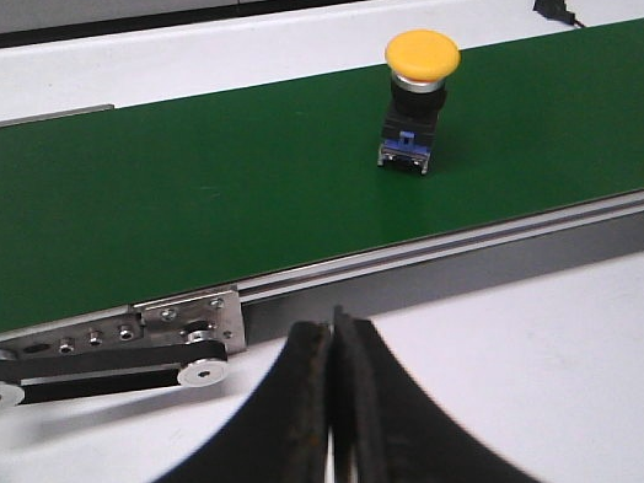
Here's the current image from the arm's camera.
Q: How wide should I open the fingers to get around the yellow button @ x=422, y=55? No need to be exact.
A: 36 millimeters
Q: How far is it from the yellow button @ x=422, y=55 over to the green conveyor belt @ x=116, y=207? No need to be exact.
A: 187 millimeters
